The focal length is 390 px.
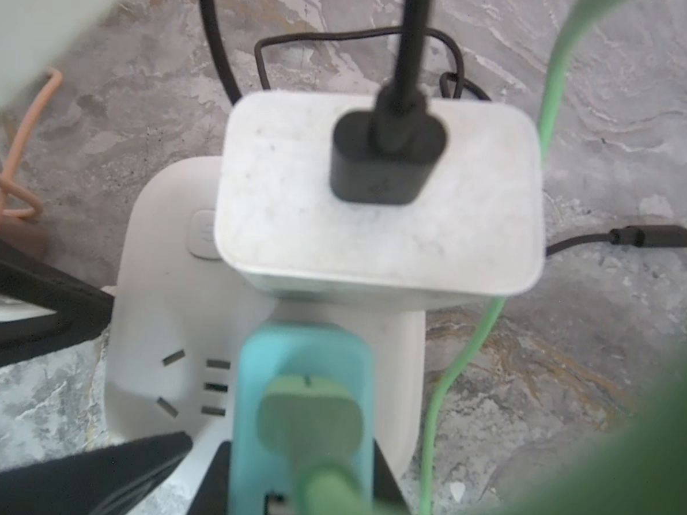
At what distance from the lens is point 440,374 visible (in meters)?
0.151

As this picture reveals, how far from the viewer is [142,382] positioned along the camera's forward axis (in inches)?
4.40

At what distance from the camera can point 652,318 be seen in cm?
16.1

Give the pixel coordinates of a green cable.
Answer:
(453, 371)

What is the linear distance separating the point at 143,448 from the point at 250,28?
6.19 inches

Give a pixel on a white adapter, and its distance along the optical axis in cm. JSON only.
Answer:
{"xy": [381, 238], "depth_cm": 6.4}

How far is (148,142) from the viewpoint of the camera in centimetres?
15.2

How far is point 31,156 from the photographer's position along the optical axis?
0.147 m

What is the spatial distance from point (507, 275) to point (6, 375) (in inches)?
6.96

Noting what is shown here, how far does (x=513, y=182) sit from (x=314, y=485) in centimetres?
5.7

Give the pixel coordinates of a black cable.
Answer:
(415, 22)

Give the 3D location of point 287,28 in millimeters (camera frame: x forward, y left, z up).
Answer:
(165, 25, 94)

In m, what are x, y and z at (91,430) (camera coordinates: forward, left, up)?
(0.136, 0.096, -0.061)

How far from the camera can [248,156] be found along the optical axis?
0.216 feet

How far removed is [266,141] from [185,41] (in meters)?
0.130

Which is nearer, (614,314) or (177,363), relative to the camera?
(177,363)

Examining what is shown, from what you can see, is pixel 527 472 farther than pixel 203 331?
Yes

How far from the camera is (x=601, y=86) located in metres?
0.172

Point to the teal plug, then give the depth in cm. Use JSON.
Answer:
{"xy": [306, 350], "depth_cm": 7.0}

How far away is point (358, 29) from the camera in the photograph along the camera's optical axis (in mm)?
167

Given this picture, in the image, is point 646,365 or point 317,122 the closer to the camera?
point 317,122
